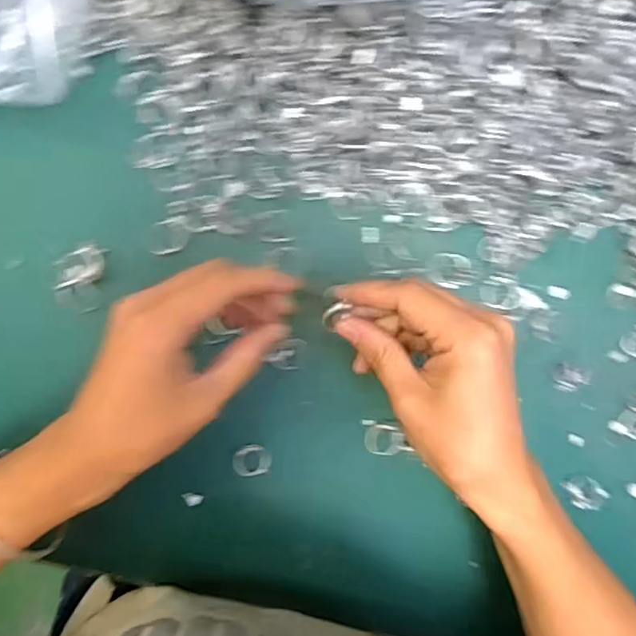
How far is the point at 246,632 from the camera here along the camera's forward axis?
264 millimetres

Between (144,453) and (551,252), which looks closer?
(144,453)

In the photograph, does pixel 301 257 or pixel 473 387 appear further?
pixel 301 257

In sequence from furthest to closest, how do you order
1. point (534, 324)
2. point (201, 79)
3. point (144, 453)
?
point (534, 324) > point (201, 79) > point (144, 453)

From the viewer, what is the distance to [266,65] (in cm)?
34.1

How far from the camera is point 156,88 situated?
347 mm

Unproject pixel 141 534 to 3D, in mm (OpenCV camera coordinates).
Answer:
(-112, 138, 341)

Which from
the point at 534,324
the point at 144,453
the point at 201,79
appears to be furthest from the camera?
the point at 534,324

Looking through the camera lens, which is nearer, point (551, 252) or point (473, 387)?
point (473, 387)

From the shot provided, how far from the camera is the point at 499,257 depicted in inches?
15.16

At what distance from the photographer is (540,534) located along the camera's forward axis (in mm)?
269

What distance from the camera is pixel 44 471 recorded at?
257 mm

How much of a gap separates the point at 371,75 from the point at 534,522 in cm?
25.4

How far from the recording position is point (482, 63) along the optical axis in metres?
0.327

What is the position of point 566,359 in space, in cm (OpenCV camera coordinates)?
(16.8, 3.1, 39.8)

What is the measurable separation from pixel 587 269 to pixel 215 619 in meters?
0.323

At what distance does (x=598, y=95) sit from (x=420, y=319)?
0.668 ft

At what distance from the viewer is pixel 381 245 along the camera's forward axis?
37.5cm

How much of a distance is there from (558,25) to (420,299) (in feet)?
0.564

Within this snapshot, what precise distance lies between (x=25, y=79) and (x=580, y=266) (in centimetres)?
34.9

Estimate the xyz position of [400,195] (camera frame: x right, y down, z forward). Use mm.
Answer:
(51, -75, 375)

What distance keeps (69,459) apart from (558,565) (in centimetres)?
24.2

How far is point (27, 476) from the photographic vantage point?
25.9cm
